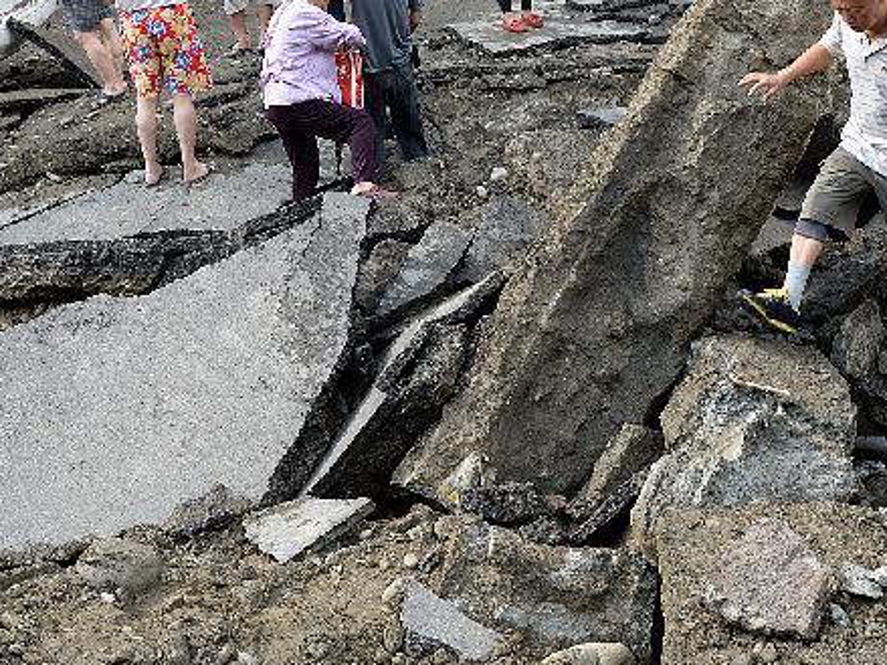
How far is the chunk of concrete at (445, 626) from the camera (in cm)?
360.2
